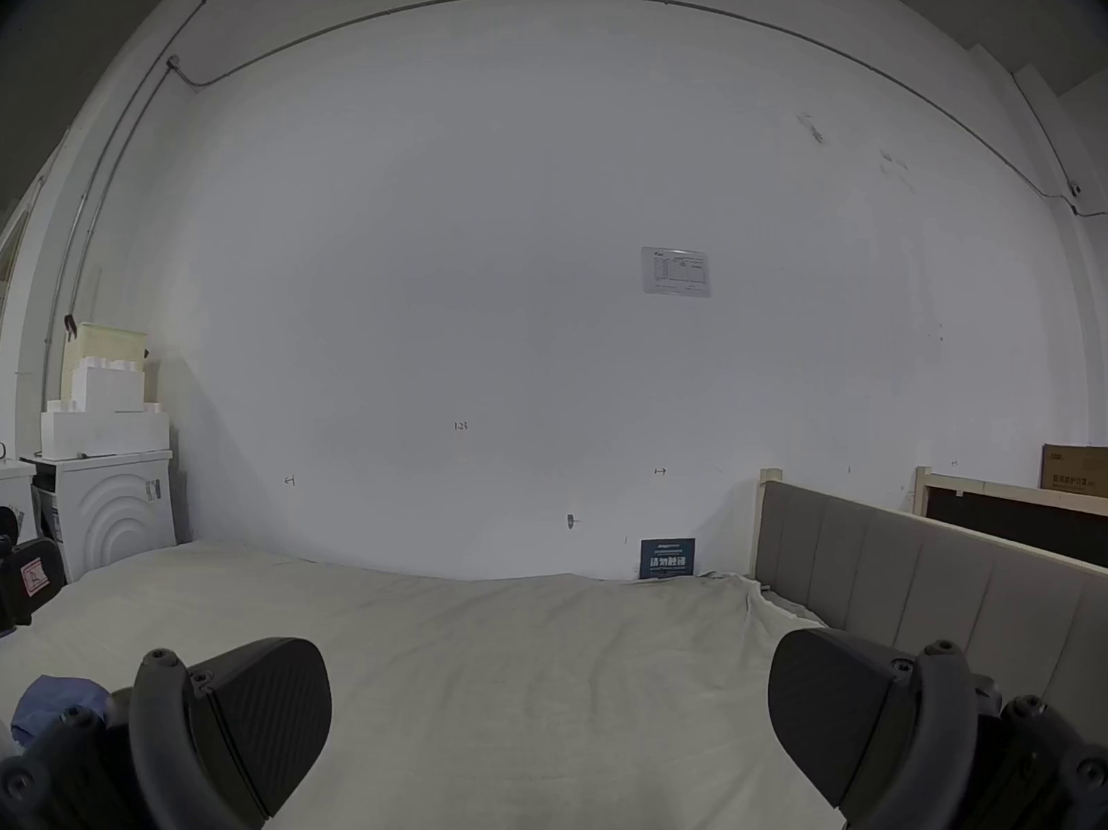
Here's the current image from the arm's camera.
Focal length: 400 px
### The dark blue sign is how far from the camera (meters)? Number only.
1.194

